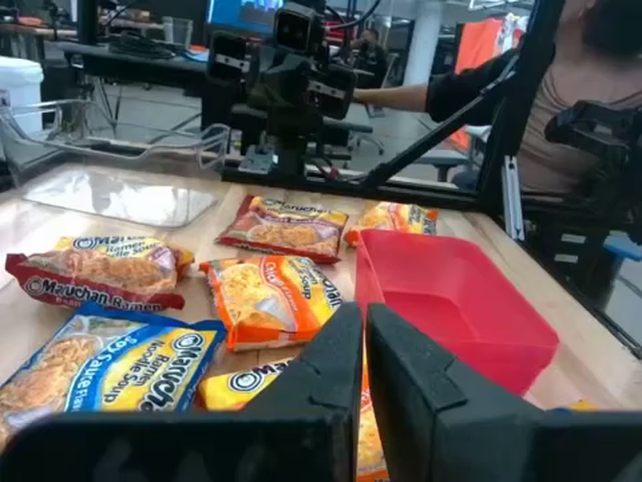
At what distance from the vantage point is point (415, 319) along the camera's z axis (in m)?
0.424

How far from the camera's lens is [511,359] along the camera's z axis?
29.6 cm

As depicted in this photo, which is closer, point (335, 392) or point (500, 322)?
point (335, 392)

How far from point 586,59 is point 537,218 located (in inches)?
11.66

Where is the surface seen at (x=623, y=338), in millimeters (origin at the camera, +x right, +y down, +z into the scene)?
(313, 100, 441)

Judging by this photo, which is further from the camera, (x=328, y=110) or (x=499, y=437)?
(x=328, y=110)

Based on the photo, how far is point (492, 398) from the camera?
61 mm

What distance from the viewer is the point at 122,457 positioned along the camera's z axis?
0.118 feet

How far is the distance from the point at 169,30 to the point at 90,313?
1.342 m

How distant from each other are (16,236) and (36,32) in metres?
4.699

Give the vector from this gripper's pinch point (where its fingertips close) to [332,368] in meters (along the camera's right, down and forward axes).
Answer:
(-0.009, 0.000, -0.040)

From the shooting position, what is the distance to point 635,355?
1.370 ft

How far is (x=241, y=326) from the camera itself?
0.333 m

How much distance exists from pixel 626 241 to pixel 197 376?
2.768 feet

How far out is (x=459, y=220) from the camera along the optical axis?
721 millimetres

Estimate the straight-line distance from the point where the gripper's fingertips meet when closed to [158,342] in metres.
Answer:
0.237

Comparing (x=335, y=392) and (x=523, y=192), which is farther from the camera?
(x=523, y=192)

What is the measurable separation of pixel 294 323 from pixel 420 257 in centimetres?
17.6

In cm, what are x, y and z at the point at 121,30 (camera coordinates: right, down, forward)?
(-54.7, -57.6, 118.4)

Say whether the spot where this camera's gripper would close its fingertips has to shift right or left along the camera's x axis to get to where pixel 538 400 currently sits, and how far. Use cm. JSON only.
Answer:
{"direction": "right", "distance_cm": 16.3}

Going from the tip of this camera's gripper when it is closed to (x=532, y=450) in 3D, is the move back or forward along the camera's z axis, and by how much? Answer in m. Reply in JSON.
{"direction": "back", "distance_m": 0.074}

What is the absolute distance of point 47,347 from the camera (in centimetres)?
29.3

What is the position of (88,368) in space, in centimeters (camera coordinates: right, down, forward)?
(-14.4, 7.9, 26.8)

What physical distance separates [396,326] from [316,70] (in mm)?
505

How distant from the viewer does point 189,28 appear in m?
1.414

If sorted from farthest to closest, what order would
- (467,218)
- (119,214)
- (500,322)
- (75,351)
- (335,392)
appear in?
(467,218) → (119,214) → (500,322) → (75,351) → (335,392)

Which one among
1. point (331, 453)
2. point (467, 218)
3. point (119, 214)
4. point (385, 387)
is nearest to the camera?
point (331, 453)
